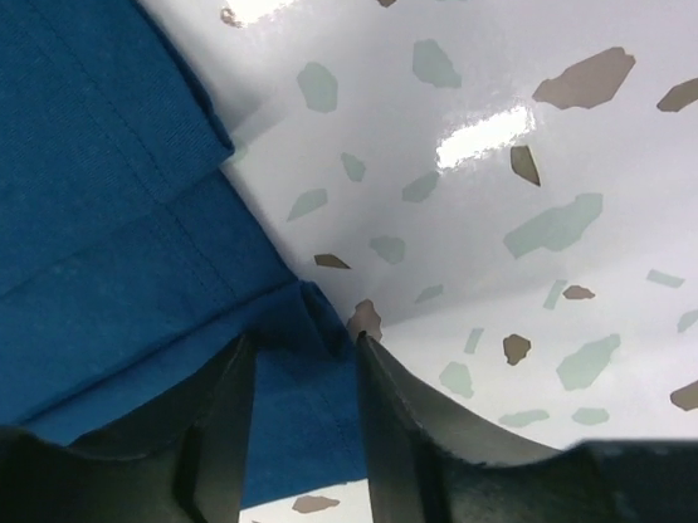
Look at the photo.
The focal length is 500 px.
Query: Does the navy cloth near (84, 258) lie left or right of the jaws?
[A] left
[B] right
Result: [A] left
Query: Along the direction of approach, how far does the navy cloth near (84, 258) lie ahead of the tips?
[A] 0.04 m
[B] 0.02 m
Result: [B] 0.02 m
